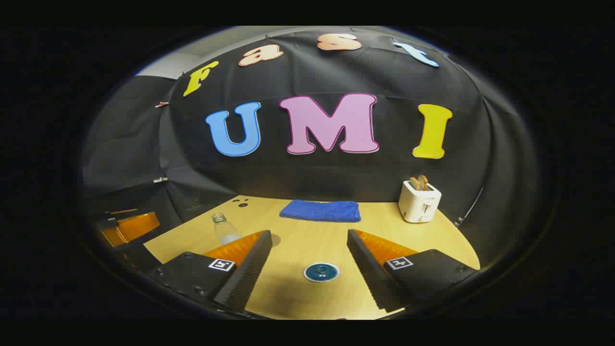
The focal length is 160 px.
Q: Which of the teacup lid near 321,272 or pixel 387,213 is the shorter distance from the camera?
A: teacup lid near 321,272
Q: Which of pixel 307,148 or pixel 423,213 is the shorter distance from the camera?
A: pixel 423,213
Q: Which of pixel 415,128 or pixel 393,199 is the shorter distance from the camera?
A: pixel 415,128
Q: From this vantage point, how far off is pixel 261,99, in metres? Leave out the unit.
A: 0.637
